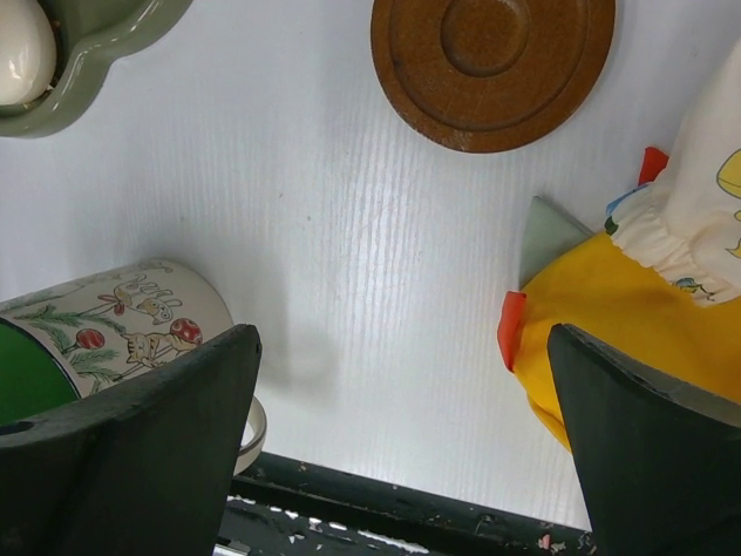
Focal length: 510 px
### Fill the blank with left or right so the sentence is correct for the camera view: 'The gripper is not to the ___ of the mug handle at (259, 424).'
left

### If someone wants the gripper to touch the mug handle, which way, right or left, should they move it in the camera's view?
left

